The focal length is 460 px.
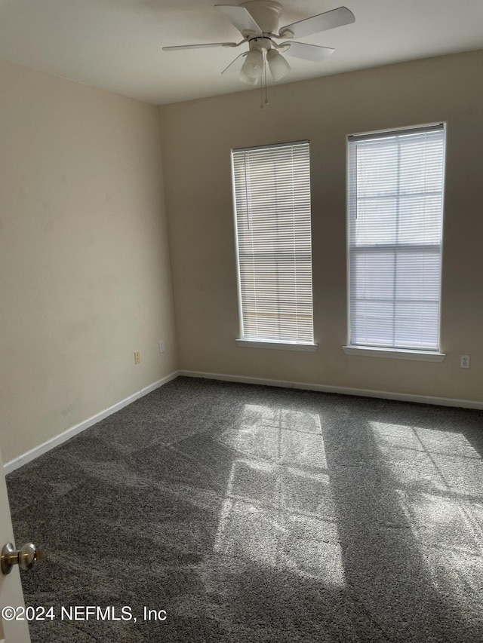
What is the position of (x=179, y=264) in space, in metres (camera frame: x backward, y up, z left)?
(-4.50, 0.56, 0.61)

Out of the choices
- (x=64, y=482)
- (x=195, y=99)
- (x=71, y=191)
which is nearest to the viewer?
(x=64, y=482)

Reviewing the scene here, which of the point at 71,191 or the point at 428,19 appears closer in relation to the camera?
the point at 428,19

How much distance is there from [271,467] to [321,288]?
167 cm

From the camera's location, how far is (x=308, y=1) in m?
2.34

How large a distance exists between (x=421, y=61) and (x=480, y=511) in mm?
2962

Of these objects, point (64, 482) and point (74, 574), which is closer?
point (74, 574)

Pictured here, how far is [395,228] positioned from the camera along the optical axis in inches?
142

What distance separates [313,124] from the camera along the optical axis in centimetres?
369

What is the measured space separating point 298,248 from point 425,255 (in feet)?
3.35

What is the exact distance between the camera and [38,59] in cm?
289

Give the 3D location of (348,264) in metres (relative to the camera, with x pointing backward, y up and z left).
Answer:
(-3.80, 0.47, -0.88)

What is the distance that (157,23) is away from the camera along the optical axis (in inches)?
98.3

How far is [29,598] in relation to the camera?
1.92 m

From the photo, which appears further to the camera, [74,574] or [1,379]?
[1,379]

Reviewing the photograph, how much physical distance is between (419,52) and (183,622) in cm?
358

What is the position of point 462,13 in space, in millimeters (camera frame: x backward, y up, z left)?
(-2527, 1684, -1207)

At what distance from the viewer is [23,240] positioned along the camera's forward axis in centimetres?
302

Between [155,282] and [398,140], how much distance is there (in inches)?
94.0

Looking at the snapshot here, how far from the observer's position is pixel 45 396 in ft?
10.6

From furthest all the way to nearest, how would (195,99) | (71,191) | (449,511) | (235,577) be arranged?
1. (195,99)
2. (71,191)
3. (449,511)
4. (235,577)

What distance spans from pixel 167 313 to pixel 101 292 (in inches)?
37.0

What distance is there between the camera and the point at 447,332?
3.55m
